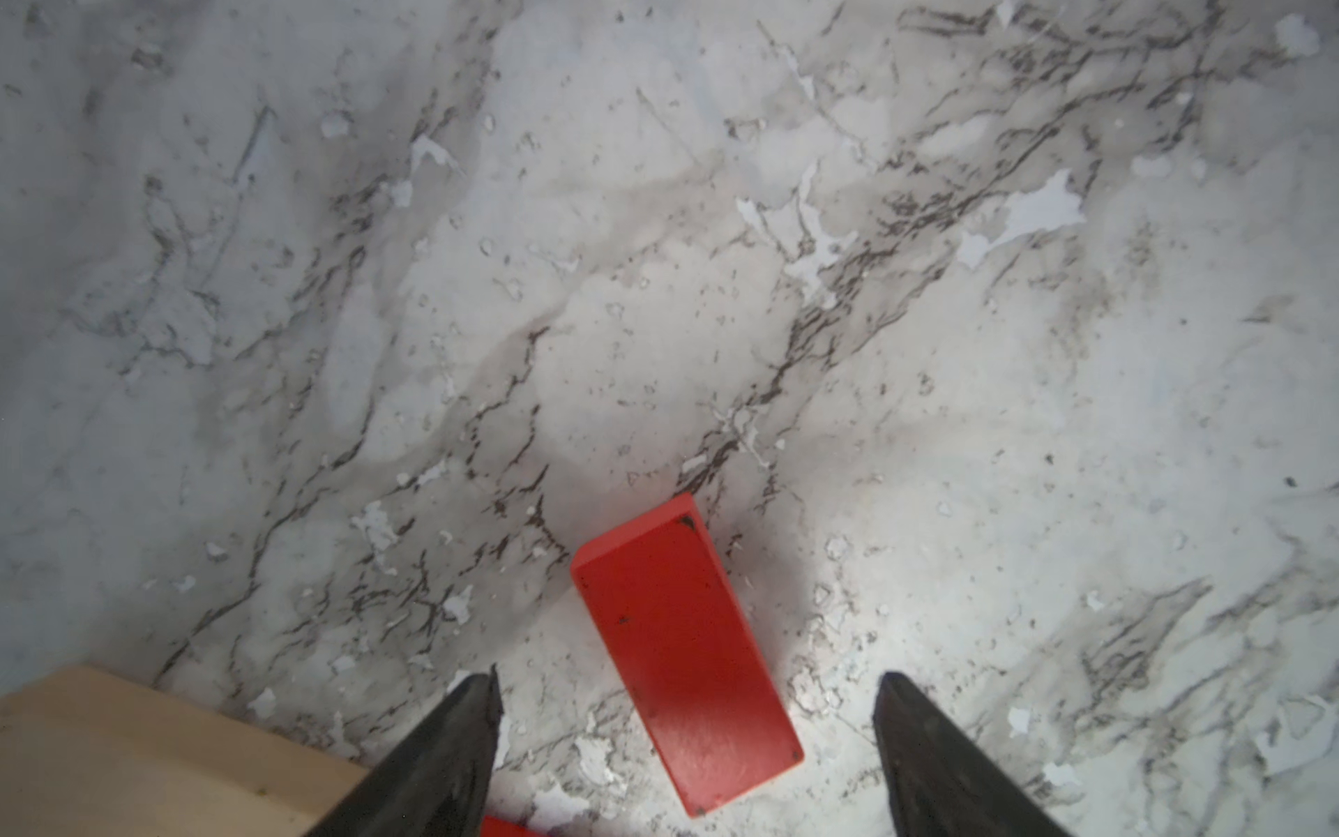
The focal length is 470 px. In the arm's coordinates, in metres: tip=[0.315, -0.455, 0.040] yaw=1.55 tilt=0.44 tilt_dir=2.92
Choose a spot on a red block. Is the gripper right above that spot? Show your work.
Red block: pixel (681, 652)
Where the gripper would land: (675, 685)
Gap right in the image ≈ 0.001 m
Gap up in the image ≈ 0.007 m
Image right, in the arm's axes = (cos(yaw), sin(yaw)) = (cos(1.55), sin(1.55)) = (0.021, 1.000)
Image up, in the arm's axes = (-sin(yaw), cos(yaw)) = (-1.000, 0.021)
Move = gap right × image right + gap up × image up = 0.001 × (0.021, 1.000) + 0.007 × (-1.000, 0.021) = (-0.007, 0.001) m
Goal = tip + move = (0.315, -0.455) + (-0.007, 0.001) = (0.308, -0.454) m
Length of the move = √((-0.007)² + 0.001²) = 0.007 m
Lined up (within 0.02 m)? 0.007 < 0.02, so yes
